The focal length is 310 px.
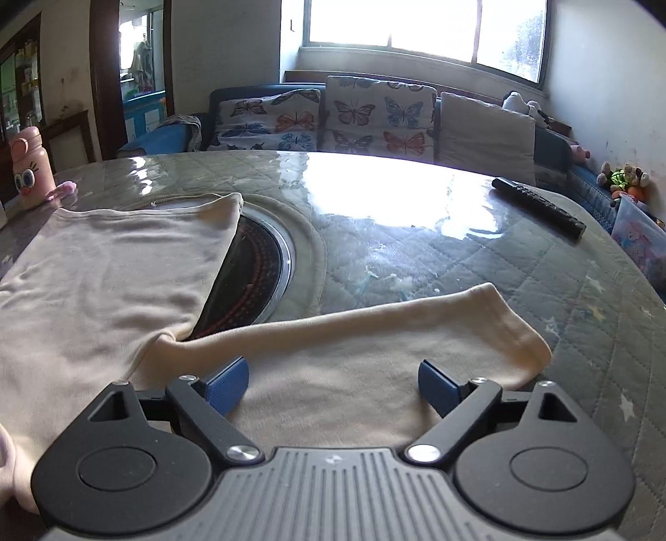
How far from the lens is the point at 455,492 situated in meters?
0.043

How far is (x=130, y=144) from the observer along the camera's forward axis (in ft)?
3.882

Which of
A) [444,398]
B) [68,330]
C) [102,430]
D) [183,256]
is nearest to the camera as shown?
[102,430]

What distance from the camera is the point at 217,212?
293 millimetres

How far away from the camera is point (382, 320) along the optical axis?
0.618ft

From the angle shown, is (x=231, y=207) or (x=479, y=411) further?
(x=231, y=207)

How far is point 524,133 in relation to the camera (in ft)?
4.505

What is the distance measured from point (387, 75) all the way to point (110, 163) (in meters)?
2.220

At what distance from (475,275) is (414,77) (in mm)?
2417

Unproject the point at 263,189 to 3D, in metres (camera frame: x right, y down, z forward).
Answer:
(-0.085, -0.121, 0.360)

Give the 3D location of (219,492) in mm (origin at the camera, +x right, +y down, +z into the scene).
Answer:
(-20, 36, 43)

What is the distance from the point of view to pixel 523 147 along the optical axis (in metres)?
1.397

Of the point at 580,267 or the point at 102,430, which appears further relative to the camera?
the point at 580,267

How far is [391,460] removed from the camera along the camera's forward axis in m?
0.054

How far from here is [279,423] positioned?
0.141 meters

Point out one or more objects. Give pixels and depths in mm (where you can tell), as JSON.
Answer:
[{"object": "bright window", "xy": [416, 25]}, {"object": "quilt-covered round table", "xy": [416, 258], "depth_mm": 260}, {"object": "plain cushion", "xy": [485, 131], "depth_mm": 1407}, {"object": "blue sofa", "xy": [258, 89], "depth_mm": 1528}]

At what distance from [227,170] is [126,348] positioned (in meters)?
0.327

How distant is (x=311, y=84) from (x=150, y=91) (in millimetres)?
2943
